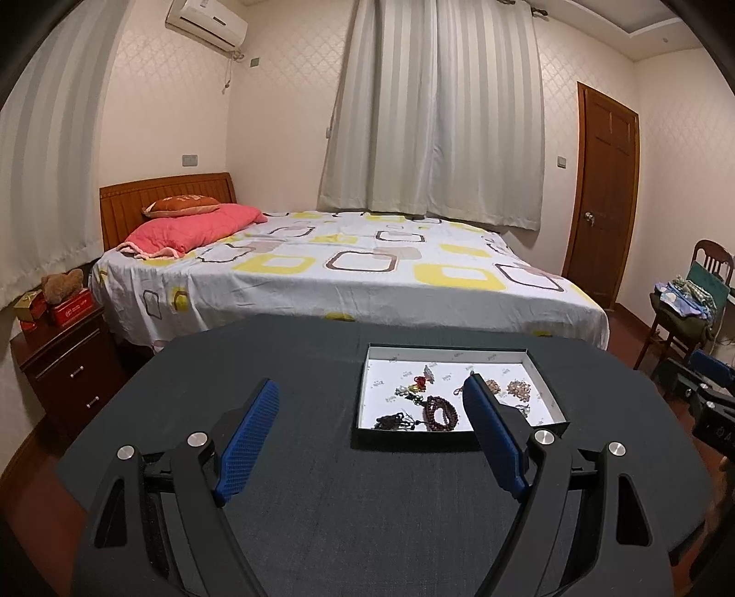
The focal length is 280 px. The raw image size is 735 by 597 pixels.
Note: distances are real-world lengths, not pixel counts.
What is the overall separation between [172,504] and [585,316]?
1.012 meters

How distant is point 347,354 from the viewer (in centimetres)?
56.4

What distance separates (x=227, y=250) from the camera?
1.028 m

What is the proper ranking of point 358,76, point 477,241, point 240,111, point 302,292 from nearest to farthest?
point 302,292, point 477,241, point 358,76, point 240,111

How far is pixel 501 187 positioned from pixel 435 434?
1.953 m

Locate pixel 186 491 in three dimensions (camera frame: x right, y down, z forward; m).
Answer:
(-0.049, 0.049, 0.050)

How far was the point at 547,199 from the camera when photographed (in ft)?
5.868

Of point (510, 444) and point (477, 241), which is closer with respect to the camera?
point (510, 444)

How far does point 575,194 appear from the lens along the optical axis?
1.731 m

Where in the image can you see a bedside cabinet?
(69, 367)

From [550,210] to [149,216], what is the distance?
2.738 metres

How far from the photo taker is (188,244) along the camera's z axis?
101.4 centimetres

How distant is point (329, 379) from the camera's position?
1.591ft

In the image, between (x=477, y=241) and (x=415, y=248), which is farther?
(x=477, y=241)

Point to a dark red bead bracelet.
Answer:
(440, 411)

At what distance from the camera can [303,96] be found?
66.43 inches

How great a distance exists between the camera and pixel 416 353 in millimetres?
526

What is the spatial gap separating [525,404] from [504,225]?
6.064 feet

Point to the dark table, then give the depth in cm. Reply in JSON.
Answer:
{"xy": [321, 481], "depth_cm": 29.3}

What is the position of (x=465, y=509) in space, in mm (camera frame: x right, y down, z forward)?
(111, 239, 256)
